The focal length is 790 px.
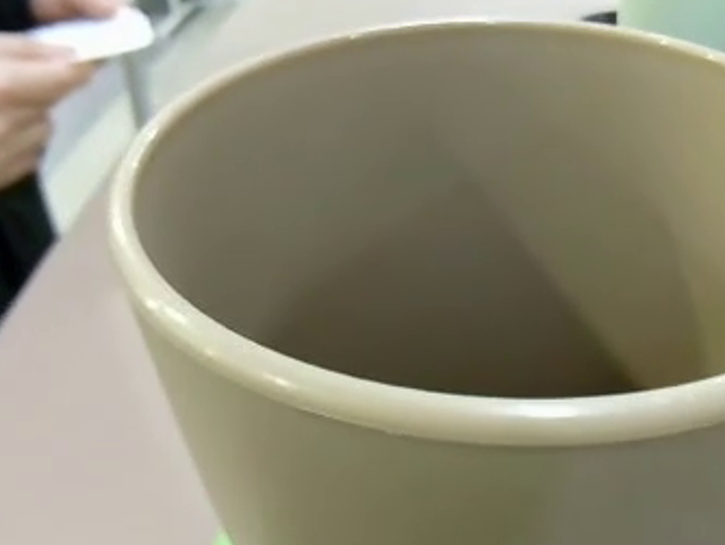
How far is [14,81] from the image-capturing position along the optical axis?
0.380 m

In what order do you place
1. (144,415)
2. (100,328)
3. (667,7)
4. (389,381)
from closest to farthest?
(389,381)
(144,415)
(100,328)
(667,7)

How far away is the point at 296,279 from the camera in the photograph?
11.5 centimetres

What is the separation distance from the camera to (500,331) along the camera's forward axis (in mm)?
131

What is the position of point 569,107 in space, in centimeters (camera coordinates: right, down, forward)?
(2.9, -2.3, 10.8)

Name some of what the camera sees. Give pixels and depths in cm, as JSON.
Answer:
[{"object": "cup", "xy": [509, 361], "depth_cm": 13.4}]

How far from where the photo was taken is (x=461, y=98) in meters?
0.110

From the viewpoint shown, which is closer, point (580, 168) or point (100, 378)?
point (580, 168)

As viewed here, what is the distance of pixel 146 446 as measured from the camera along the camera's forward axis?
26.2 centimetres

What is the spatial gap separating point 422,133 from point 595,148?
0.99 inches

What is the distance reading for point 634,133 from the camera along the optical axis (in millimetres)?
105

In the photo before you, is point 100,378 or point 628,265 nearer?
point 628,265

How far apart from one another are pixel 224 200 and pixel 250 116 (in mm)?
11

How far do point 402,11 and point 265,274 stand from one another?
0.573 meters

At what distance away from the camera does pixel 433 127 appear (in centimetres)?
11.2

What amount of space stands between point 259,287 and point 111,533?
0.159 metres

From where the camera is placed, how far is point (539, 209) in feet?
0.385

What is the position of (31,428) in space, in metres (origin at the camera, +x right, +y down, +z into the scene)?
(-0.123, 0.058, 0.271)
